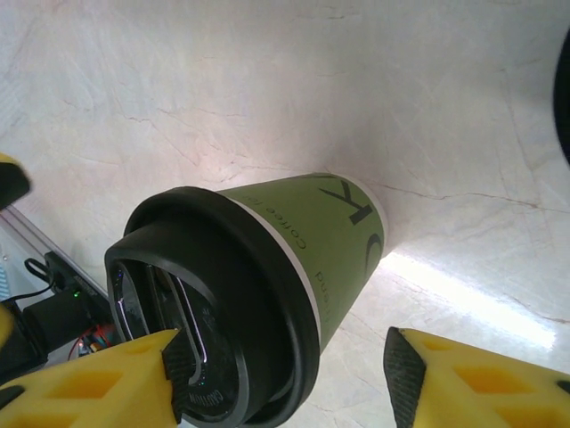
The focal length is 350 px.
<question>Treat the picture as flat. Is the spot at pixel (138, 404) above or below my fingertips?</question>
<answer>Below</answer>
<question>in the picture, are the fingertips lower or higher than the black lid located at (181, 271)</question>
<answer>Lower</answer>
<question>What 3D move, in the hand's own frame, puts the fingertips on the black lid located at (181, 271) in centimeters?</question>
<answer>Left 2.9 centimetres / up 1.7 centimetres / forward 1.1 centimetres</answer>
